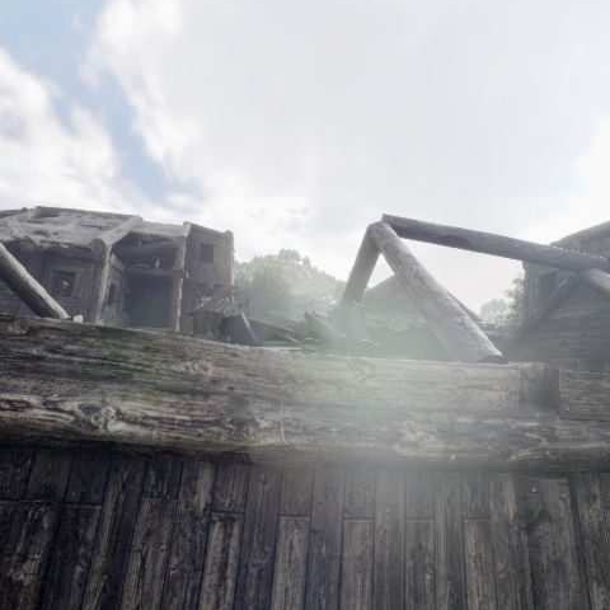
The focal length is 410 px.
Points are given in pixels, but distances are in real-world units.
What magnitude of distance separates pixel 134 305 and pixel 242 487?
19485 mm

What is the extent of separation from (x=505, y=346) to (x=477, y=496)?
8.68 m

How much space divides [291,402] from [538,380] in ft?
7.43

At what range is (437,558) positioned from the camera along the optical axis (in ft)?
9.89

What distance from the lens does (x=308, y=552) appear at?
9.58 ft

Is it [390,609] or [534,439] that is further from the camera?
[534,439]

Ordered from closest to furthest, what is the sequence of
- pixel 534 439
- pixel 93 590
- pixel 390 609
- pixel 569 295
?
pixel 93 590 → pixel 390 609 → pixel 534 439 → pixel 569 295

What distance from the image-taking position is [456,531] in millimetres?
3074

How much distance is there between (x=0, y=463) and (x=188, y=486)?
1.19 m

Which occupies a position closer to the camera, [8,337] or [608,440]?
[8,337]

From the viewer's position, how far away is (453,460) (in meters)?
3.10

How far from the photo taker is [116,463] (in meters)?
2.87

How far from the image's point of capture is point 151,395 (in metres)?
2.93

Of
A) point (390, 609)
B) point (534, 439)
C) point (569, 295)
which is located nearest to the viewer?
point (390, 609)

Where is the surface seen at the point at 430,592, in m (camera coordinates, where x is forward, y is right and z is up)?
(2.95, 0.92, -2.10)

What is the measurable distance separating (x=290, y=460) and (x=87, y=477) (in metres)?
1.36

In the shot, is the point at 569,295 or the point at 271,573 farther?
the point at 569,295

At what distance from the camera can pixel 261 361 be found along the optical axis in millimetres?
3118

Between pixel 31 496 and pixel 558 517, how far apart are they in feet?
12.4

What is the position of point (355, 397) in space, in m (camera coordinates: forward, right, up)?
(3.13, 0.39, -0.71)

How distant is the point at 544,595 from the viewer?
297 centimetres

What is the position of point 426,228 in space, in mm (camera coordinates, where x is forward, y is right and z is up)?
(8516, 2599, 1636)

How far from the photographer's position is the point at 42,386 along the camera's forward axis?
2.81m
